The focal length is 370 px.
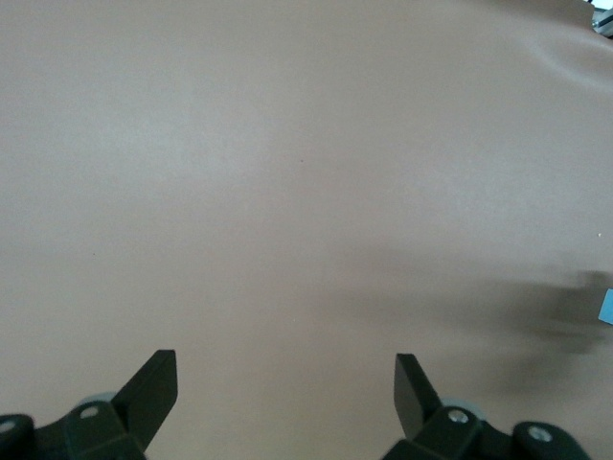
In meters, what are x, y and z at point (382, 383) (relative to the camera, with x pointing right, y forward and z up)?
(0.132, 0.666, -0.270)

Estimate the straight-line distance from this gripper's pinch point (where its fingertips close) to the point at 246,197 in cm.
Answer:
48.2

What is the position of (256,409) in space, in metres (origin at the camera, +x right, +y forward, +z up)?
(-0.095, 0.658, -0.313)

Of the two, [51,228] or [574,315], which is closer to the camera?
[51,228]

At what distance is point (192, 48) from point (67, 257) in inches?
15.76

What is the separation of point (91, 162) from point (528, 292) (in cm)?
78.6

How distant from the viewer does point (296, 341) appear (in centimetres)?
65.0

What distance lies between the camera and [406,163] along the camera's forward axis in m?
0.631

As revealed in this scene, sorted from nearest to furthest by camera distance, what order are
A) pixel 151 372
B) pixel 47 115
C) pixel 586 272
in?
1. pixel 151 372
2. pixel 47 115
3. pixel 586 272

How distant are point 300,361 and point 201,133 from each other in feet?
1.391

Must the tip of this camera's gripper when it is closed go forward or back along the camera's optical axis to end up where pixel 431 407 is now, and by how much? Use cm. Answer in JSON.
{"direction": "back", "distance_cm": 4.9}

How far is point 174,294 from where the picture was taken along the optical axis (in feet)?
2.067

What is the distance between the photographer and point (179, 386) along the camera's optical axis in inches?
25.46

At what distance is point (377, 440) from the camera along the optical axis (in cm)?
67.7

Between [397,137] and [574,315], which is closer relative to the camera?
[397,137]

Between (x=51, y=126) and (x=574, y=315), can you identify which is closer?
(x=51, y=126)

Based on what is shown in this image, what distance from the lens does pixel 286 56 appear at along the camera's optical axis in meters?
0.602

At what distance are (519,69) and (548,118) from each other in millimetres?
98

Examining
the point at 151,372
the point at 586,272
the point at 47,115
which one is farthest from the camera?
the point at 586,272

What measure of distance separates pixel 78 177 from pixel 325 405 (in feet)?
1.885

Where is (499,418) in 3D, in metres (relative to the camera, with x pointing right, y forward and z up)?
(0.354, 0.686, -0.343)

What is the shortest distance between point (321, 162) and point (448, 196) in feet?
0.750

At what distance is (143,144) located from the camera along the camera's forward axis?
0.603m

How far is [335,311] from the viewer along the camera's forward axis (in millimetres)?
649

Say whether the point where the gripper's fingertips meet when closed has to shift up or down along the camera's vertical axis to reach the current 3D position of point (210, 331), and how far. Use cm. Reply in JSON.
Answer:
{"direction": "down", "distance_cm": 10.5}

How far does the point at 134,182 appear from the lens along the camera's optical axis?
60.8 centimetres

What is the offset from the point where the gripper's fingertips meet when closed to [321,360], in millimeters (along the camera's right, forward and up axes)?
(31, 492, -162)
